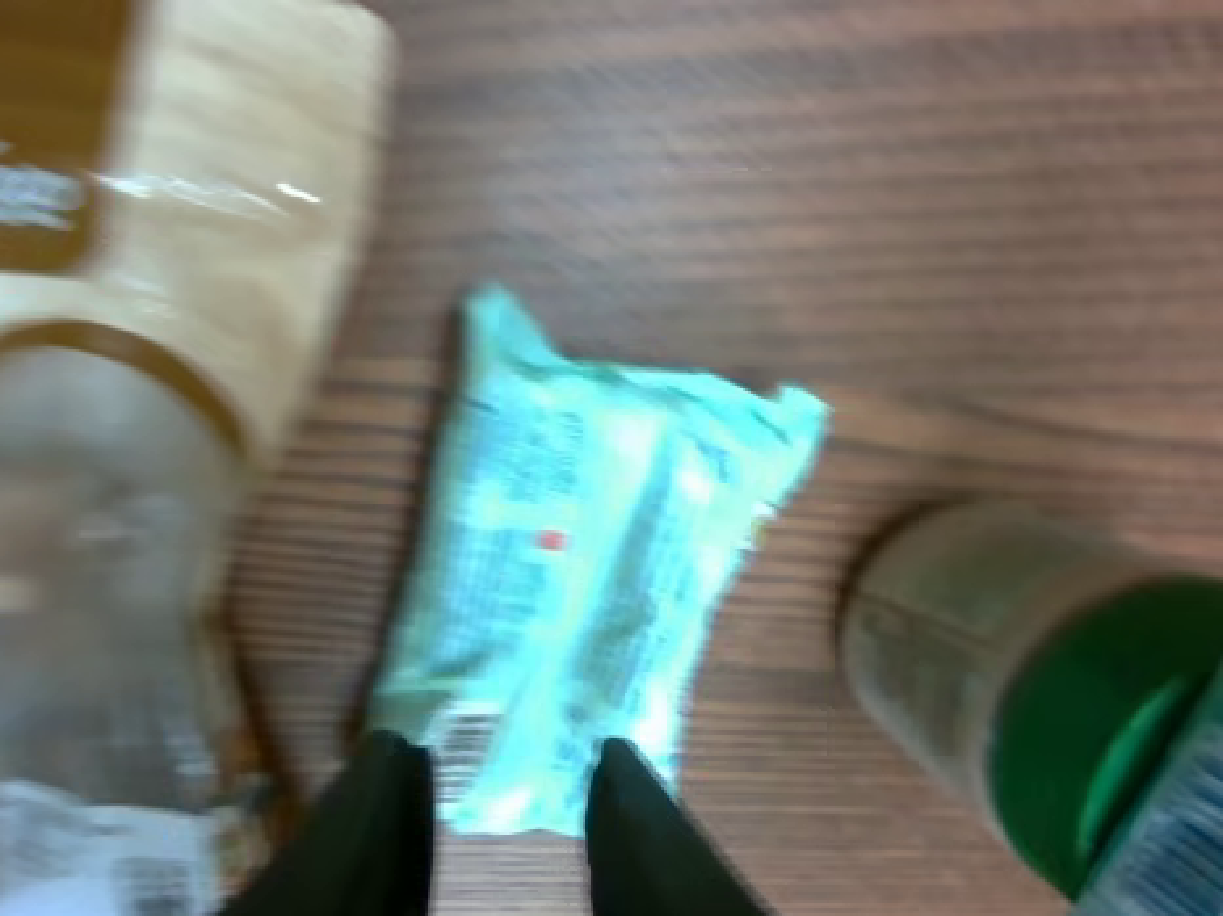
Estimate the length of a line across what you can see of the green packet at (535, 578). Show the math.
Real size: about 6.4 cm
Edges: (421, 540), (707, 636)
Size in the image = sqrt((707 - 421)^2 + (636 - 540)^2) = 302 px
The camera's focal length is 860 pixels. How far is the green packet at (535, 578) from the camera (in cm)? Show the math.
Depth = focal length * real size / size in the image = 860 * 6.4 / 302 = 18.2 cm
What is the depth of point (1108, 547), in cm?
17.0
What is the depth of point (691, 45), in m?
0.182
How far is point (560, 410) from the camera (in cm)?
16.7
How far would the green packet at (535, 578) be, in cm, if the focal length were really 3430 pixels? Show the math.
Depth = focal length * real size / size in the image = 3430 * 6.4 / 302 = 72.7 cm
